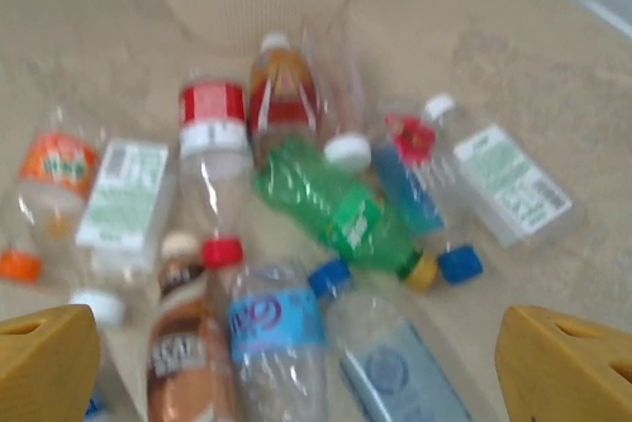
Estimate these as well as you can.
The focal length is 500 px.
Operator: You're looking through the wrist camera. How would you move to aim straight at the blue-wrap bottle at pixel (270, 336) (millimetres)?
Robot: The move is 18 millimeters to the left and 193 millimeters down.
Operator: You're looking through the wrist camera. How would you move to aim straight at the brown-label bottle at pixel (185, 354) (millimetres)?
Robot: The move is 73 millimeters to the left and 193 millimeters down.
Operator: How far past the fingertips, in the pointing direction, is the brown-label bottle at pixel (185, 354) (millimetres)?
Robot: Estimated 159 millimeters.
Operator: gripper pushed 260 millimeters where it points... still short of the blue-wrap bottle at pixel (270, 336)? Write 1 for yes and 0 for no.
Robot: 0
